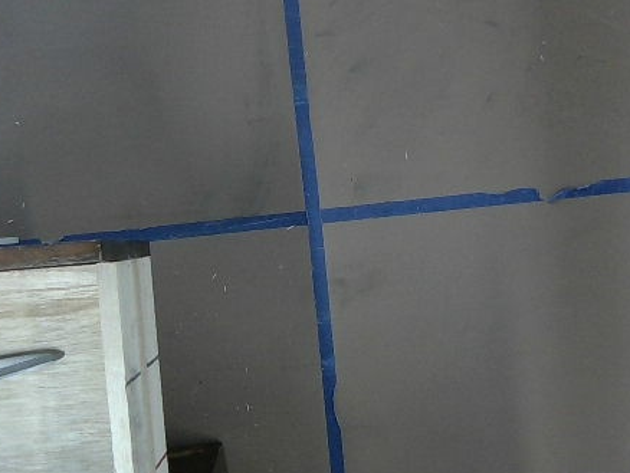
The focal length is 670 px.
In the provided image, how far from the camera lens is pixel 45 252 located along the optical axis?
0.279 metres

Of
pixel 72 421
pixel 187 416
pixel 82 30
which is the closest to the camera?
pixel 72 421

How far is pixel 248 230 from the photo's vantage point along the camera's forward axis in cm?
45.9

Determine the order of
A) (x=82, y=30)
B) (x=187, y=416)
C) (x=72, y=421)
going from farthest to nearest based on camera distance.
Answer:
(x=187, y=416), (x=82, y=30), (x=72, y=421)

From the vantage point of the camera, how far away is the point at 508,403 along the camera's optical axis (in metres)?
0.474

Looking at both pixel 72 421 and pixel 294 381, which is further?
pixel 294 381

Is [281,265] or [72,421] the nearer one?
[72,421]

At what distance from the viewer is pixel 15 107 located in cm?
45.0

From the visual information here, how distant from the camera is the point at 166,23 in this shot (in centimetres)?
44.3

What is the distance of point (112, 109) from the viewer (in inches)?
17.71

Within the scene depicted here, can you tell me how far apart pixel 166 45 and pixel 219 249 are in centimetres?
14.1

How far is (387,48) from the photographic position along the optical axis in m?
0.446

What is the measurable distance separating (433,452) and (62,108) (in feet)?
1.157

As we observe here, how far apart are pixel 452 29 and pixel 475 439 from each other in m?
0.284

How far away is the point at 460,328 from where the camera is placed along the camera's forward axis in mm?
468

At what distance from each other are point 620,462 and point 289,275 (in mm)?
274

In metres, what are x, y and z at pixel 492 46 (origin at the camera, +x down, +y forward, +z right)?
(-0.125, 0.446, 0.117)

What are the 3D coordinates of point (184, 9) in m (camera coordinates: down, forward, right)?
(-0.150, 0.442, -0.086)

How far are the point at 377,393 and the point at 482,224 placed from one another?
0.139m

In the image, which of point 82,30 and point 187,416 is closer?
point 82,30

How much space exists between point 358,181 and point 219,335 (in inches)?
5.71

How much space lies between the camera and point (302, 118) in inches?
17.75

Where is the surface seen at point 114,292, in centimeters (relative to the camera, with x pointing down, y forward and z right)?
(2.5, 29.7, -9.0)
